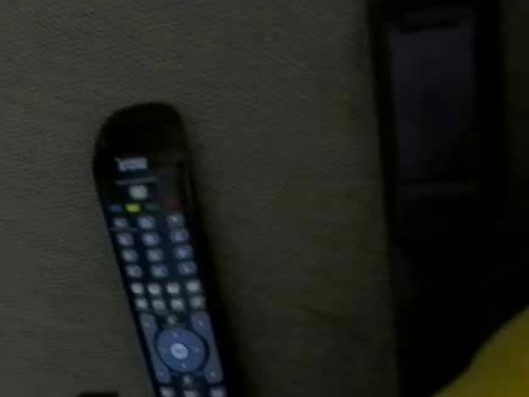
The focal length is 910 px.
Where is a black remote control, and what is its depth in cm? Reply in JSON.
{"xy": [140, 152], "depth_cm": 41.7}
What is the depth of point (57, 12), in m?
0.43
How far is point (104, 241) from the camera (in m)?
0.48
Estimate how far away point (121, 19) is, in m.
0.42
